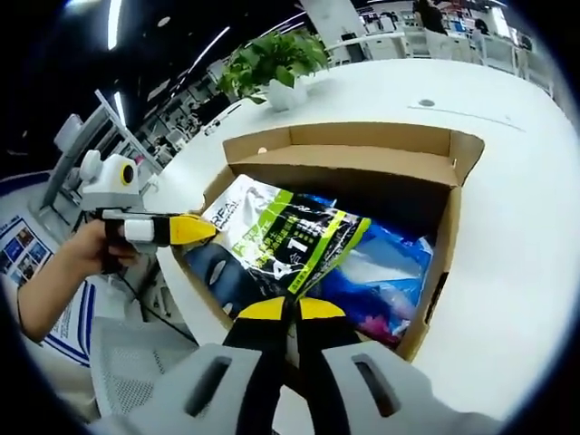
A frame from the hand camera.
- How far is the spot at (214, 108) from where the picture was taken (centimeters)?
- 245 cm, roughly.
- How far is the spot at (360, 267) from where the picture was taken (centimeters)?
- 13 cm, roughly.
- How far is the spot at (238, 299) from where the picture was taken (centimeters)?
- 14 cm, roughly.
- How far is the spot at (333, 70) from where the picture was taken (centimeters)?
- 78 cm, roughly.
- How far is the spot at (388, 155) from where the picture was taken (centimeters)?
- 20 cm, roughly.
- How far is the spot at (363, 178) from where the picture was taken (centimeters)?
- 15 cm, roughly.
